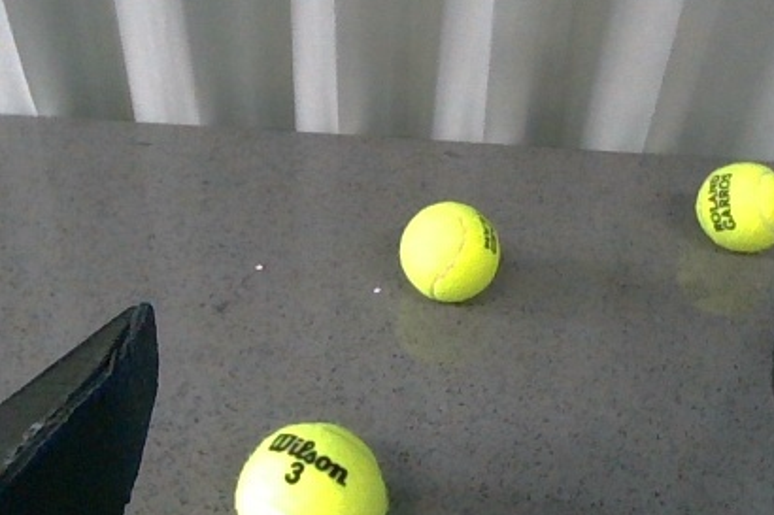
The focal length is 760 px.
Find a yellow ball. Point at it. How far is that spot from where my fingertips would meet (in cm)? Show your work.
Where the fingertips would meet: at (455, 337), depth: about 10.2 cm
Yellow ball: at (308, 489), depth: about 32.5 cm
Ahead = object depth - fingertip depth = 32.5 - 10.2 = 22.3 cm
Right of the fingertips: about -4.4 cm
Down from the fingertips: about 11.3 cm
Distance = sqrt(ahead^2 + right^2 + down^2) = sqrt(22.3^2 + (-4.4)^2 + 11.3^2) = 25.4 cm
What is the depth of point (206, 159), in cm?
67.4
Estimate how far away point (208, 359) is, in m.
0.47
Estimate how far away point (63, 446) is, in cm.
7.5
